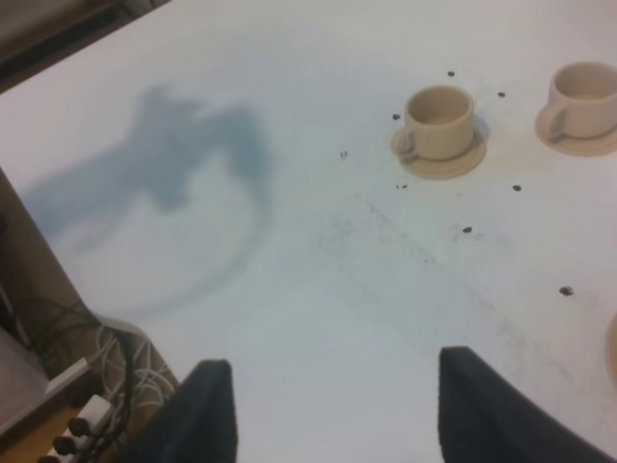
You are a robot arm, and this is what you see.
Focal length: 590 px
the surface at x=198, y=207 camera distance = 53 cm.
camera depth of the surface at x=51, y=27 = 221 cm.
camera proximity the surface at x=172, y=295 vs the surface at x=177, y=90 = The surface at x=172, y=295.
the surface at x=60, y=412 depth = 123 cm.
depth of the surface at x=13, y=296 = 147 cm.
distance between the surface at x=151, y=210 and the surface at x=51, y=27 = 200 cm.
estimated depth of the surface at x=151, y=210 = 54 cm.
